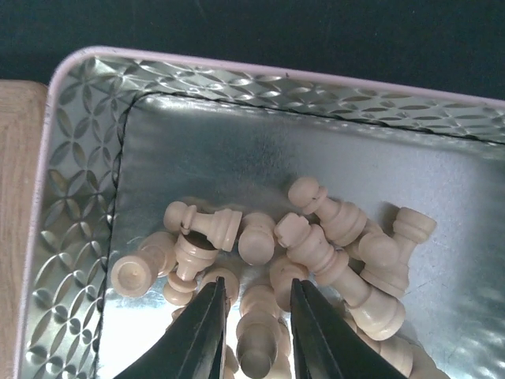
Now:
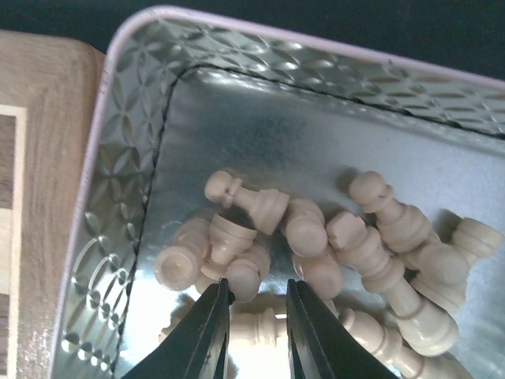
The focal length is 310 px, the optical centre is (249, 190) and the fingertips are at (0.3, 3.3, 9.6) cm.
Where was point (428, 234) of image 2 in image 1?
[365, 225]
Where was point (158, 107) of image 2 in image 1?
[113, 133]
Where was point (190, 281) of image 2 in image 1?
[146, 287]
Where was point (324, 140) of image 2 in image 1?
[267, 149]
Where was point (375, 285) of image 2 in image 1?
[323, 278]
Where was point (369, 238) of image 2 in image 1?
[311, 234]
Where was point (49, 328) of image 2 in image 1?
[14, 343]
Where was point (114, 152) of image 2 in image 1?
[67, 176]
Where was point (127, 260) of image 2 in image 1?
[95, 277]
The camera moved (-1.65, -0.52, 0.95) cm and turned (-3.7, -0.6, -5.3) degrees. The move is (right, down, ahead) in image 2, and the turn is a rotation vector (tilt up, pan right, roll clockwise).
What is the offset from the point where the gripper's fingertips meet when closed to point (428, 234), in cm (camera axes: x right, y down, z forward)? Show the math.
In image 1: (365, 225)
Lens distortion: small
Corrected for the turn = (365, 225) rotated by (3.7, 0.6, 5.3) degrees = (365, 216)
Parallax in x = 365 − 428 = -63 px
Pixels from centre = 365 − 249 = 116 px
Depth = (focal length × move right − pixels from centre × move ahead) ÷ parallax = (310 × (-1.65) − 116 × 0.95) ÷ (-63) = (-511.5 − 110.2) ÷ (-63) = -621.7 ÷ (-63) = 9.9 cm
Right of the camera = (x − centre x) × depth ÷ focal length = (428 − 249) × 9.9 ÷ 310 = 5.7 cm
Down from the camera = (y − centre y) × depth ÷ focal length = (234 − 190) × 9.9 ÷ 310 = 1.4 cm
Offset = (right, down, depth) − fingertips = (5.7, 1.4, 9.9) − (0.3, 3.3, 9.6) = (5.4, -1.9, 0.3) cm
Would the fingertips close on that exact spot? no
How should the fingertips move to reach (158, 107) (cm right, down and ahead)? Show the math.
In image 1: (113, 133)
Lens distortion: small
Corrected for the turn = (113, 133) rotated by (3.7, 0.6, 5.3) degrees = (122, 100)
Parallax in x = 122 − 158 = -36 px
Pixels from centre = 122 − 249 = -127 px
Depth = (focal length × move right − pixels from centre × move ahead) ÷ parallax = (310 × (-1.65) − (-127) × 0.95) ÷ (-36) = (-511.5 − (-120.65)) ÷ (-36) = -390.85 ÷ (-36) = 10.9 cm
Right of the camera = (x − centre x) × depth ÷ focal length = (158 − 249) × 10.9 ÷ 310 = -3.2 cm
Down from the camera = (y − centre y) × depth ÷ focal length = (107 − 190) × 10.9 ÷ 310 = -2.9 cm
Offset = (right, down, depth) − fingertips = (-3.2, -2.9, 10.9) − (0.3, 3.3, 9.6) = (-3.5, -6.2, 1.3) cm
Would the fingertips close on that exact spot? no
